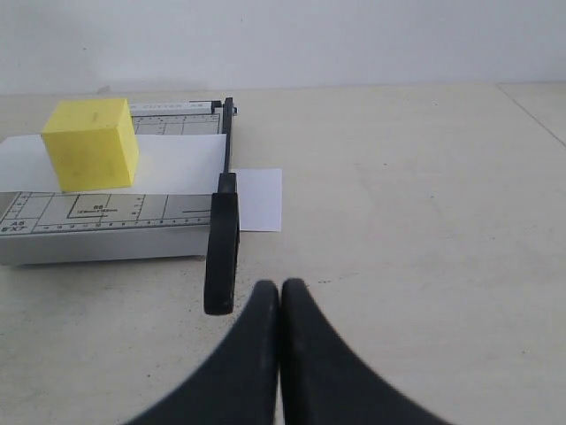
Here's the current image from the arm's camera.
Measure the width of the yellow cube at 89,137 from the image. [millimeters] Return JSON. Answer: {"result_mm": 77}
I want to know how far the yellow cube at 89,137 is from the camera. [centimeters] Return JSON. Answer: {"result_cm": 36.3}
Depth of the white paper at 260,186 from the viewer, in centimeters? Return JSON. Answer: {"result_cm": 46.1}
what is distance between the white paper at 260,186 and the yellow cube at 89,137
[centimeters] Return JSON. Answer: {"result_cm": 17.2}
